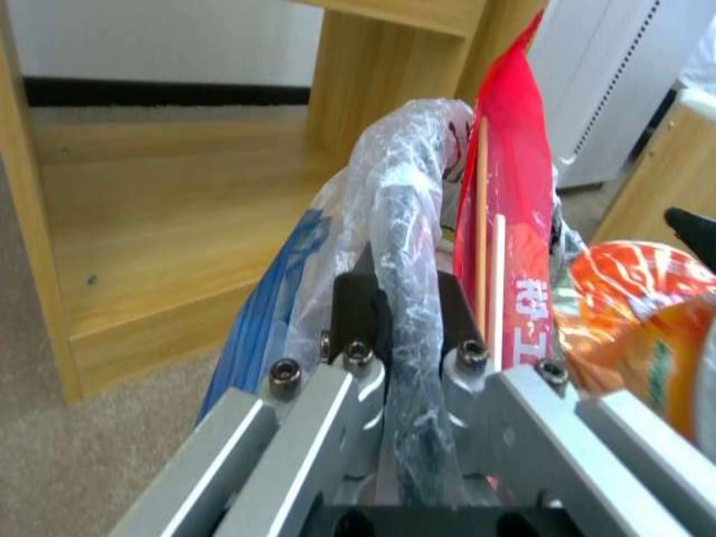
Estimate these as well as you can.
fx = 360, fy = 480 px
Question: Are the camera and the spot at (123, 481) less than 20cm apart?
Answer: nope

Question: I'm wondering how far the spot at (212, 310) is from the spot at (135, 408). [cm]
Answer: 14.1cm

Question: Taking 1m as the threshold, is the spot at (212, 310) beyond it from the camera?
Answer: nope

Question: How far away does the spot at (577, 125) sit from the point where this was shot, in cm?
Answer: 128.4cm

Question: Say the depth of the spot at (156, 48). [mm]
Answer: 932mm

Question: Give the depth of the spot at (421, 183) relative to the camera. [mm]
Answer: 145mm

